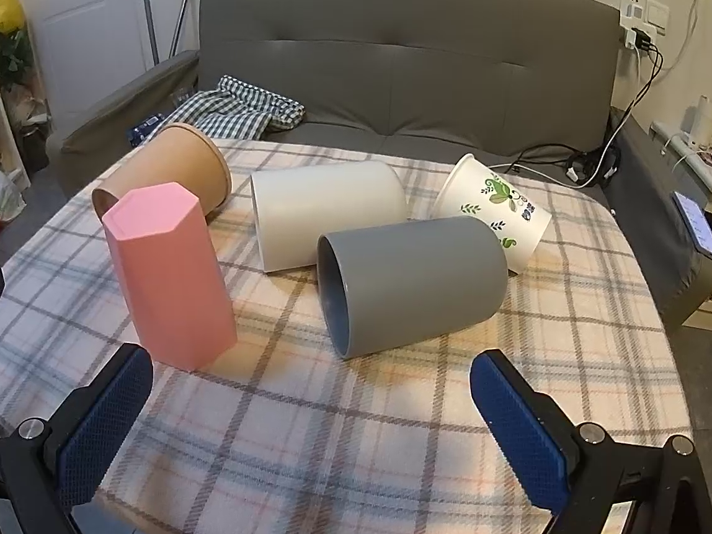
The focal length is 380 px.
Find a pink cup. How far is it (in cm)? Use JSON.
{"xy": [166, 267], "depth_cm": 17.4}
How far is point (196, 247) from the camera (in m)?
0.184
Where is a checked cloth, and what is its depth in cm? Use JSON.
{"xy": [360, 483], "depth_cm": 15.9}
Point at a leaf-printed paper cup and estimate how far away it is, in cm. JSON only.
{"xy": [473, 189], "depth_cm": 25.6}
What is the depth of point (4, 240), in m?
1.153
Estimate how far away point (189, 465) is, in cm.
16.6
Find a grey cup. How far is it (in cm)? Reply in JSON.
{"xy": [407, 281], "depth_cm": 18.7}
